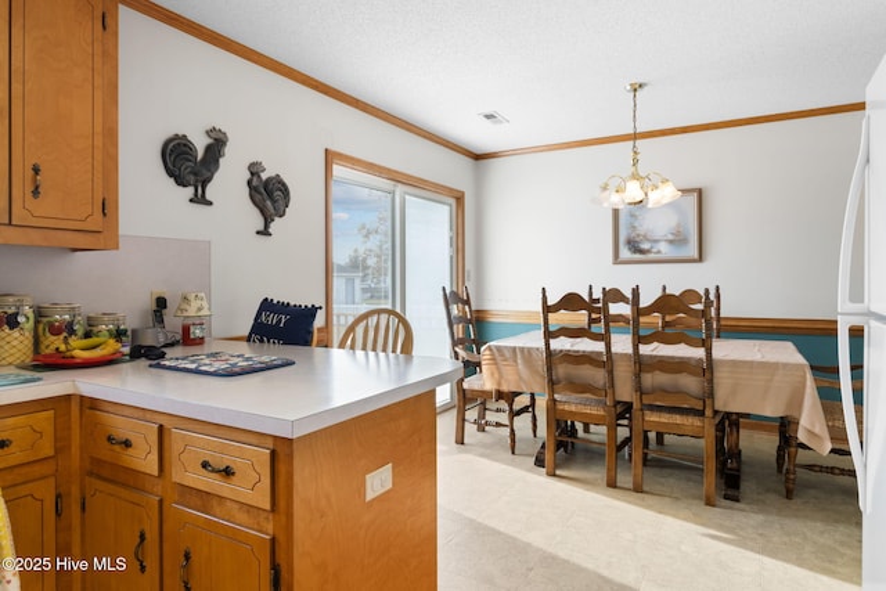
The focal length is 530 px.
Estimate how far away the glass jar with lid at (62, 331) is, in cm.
191.9
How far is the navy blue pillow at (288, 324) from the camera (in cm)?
242.8
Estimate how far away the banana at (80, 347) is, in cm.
186.4
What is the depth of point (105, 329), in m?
2.051
